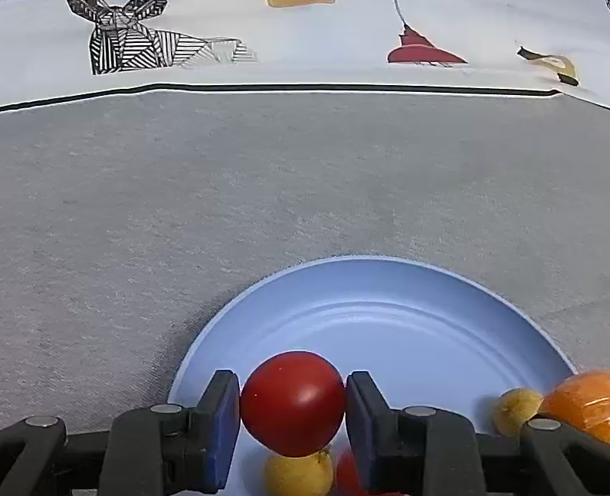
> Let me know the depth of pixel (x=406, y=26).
48 cm from the camera.
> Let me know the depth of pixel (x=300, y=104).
37 cm from the camera.
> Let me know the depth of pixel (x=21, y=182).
28 cm from the camera.
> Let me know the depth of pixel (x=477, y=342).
27 cm from the camera.
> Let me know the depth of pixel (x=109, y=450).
8 cm from the camera.
